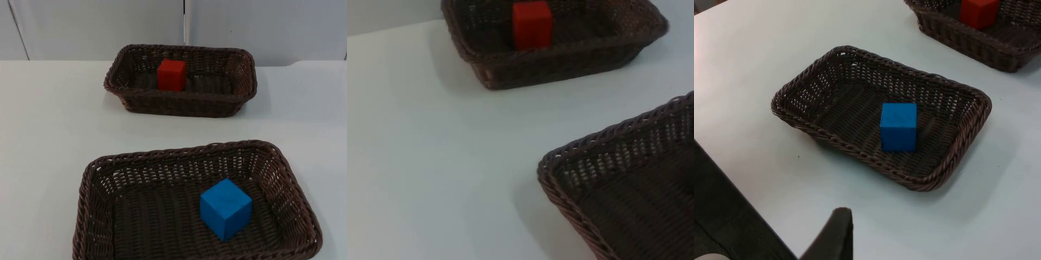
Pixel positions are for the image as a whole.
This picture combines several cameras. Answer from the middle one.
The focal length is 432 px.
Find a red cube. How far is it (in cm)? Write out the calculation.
Pixel: (531, 23)
Opposite edges: (512, 27), (552, 24)
Span in the image = sqrt((552 - 512)^2 + (27 - 24)^2) = 40 px
Actual span ≈ 5.6 cm
Distance from the camera = focal length * actual span / span in the image = 432 * 5.6 / 40 = 60.5 cm
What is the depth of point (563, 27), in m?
0.690
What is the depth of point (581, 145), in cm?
46.1
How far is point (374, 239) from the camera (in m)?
0.466
